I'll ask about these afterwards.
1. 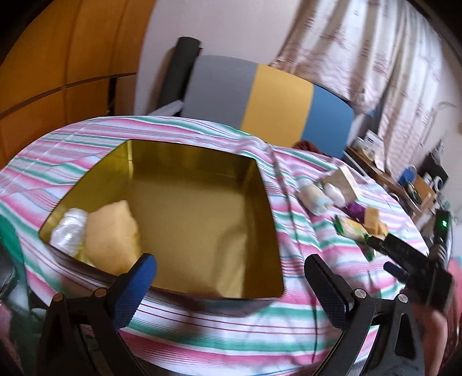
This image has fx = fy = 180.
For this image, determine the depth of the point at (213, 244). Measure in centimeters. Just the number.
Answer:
23.0
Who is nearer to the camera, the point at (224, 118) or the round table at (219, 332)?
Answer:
round table at (219, 332)
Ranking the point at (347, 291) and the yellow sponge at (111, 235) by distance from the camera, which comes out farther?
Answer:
yellow sponge at (111, 235)
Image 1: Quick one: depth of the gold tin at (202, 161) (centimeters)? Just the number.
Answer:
34.8
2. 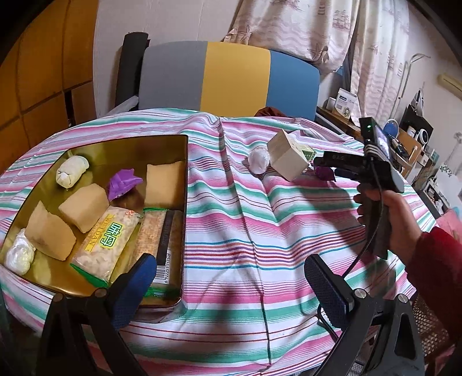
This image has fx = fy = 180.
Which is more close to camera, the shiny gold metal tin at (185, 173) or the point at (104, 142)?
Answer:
shiny gold metal tin at (185, 173)
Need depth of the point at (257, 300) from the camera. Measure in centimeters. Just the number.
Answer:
15.3
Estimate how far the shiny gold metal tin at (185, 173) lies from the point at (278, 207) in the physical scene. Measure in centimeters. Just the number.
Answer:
14.5
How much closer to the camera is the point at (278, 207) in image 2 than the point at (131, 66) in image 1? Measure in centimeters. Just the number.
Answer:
58.3
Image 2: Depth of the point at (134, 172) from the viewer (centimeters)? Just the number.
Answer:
28.0
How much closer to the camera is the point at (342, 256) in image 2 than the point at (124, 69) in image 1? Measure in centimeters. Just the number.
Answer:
57.5
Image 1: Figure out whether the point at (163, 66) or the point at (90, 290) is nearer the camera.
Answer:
point at (90, 290)
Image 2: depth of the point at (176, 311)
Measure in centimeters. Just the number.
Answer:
11.5
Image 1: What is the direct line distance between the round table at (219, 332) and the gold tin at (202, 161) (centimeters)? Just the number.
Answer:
29.8
